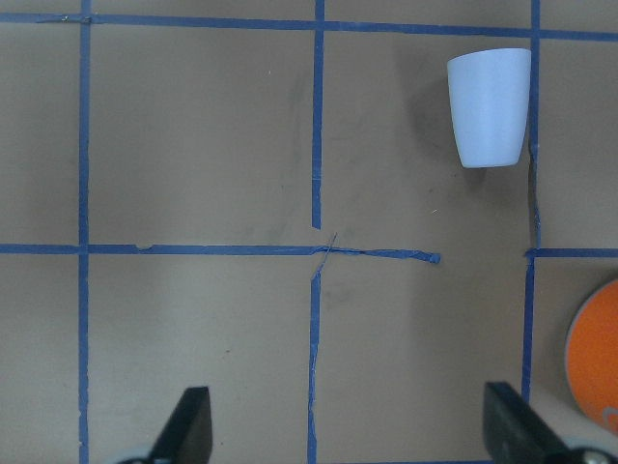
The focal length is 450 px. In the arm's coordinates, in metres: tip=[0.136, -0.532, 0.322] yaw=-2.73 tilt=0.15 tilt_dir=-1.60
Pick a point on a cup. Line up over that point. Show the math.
Cup: at (490, 79)
Going straight down, the gripper lands at: (306, 296)
Offset right in the picture ≈ 0.172 m
Offset up in the picture ≈ 0.205 m
Picture right, in the arm's axes = (cos(yaw), sin(yaw)) = (cos(-2.73), sin(-2.73)) = (-0.916, -0.400)
Picture up, in the arm's axes = (-sin(yaw), cos(yaw)) = (0.400, -0.916)
Move = offset right × picture right + offset up × picture up = 0.172 × (-0.916, -0.400) + 0.205 × (0.400, -0.916) = (-0.076, -0.257) m
Target = tip + move = (0.136, -0.532) + (-0.076, -0.257) = (0.060, -0.789) m
Length of the move = √((-0.076)² + (-0.257)²) = 0.268 m
Lined up already (within 0.02 m)? 0.268 ≥ 0.02, so no
